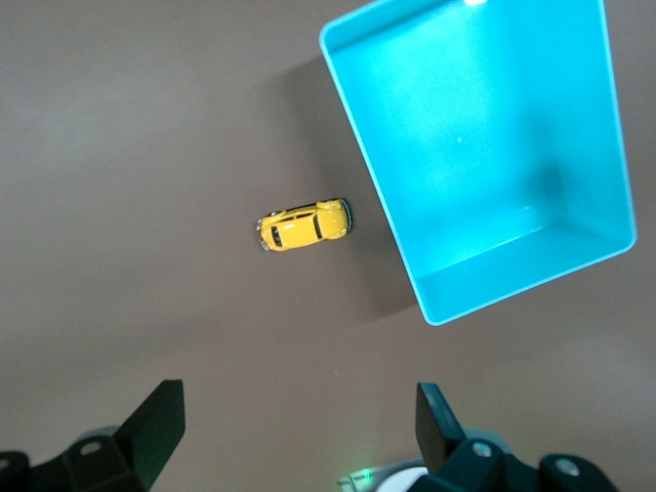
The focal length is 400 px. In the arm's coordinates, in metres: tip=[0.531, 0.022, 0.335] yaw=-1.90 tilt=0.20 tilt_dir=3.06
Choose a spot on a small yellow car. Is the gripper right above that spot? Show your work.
Small yellow car: at (309, 224)
Spot straight below the gripper: (305, 217)
Gap right in the image ≈ 0.004 m
Gap up in the image ≈ -0.009 m
Image right, in the arm's axes = (cos(yaw), sin(yaw)) = (cos(-1.90), sin(-1.90)) = (-0.323, -0.946)
Image up, in the arm's axes = (-sin(yaw), cos(yaw)) = (0.946, -0.323)
Move = gap right · image right + gap up · image up = 0.004 · (-0.323, -0.946) + (-0.009) · (0.946, -0.323) = (-0.010, -0.001) m
New position = tip + move = (0.531, 0.022) + (-0.010, -0.001) = (0.521, 0.021) m
Distance to move = √((-0.010)² + (-0.001)²) = 0.010 m
Lined up (within 0.02 m)? 0.010 < 0.02, so yes
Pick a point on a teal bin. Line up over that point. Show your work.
Teal bin: at (482, 103)
Spot straight below the gripper: (305, 217)
Gap right in the image ≈ 0.212 m
Gap up in the image ≈ 0.127 m
Image right, in the arm's axes = (cos(yaw), sin(yaw)) = (cos(-1.90), sin(-1.90)) = (-0.323, -0.946)
Image up, in the arm's axes = (-sin(yaw), cos(yaw)) = (0.946, -0.323)
Move = gap right · image right + gap up · image up = 0.212 · (-0.323, -0.946) + 0.127 · (0.946, -0.323) = (0.052, -0.242) m
New position = tip + move = (0.531, 0.022) + (0.052, -0.242) = (0.583, -0.220) m
Distance to move = √(0.052² + (-0.242)²) = 0.248 m
Lined up before moving (within 0.02 m)? 0.248 ≥ 0.02, so no
